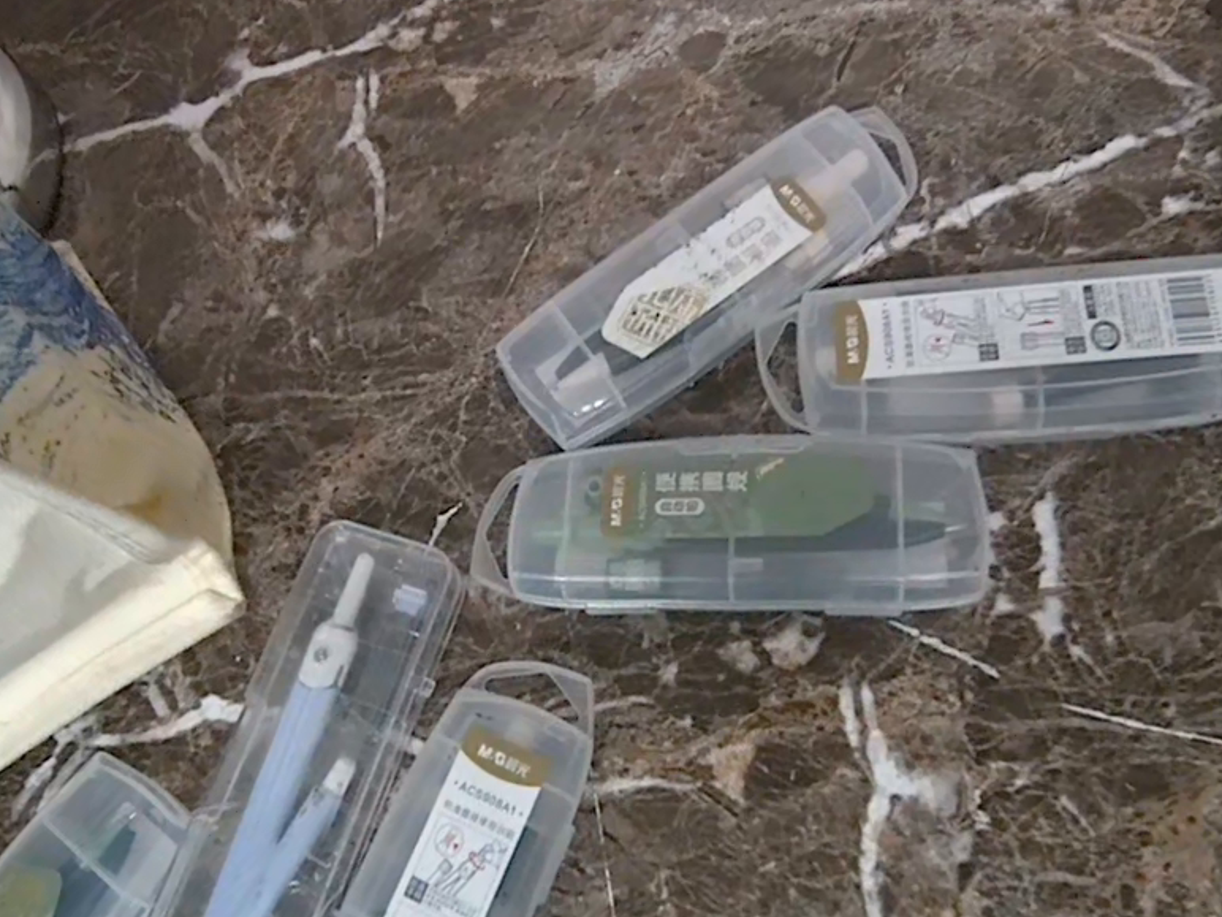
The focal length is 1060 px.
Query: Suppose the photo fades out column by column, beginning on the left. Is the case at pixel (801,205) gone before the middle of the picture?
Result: no
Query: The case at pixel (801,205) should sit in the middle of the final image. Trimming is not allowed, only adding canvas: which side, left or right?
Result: right
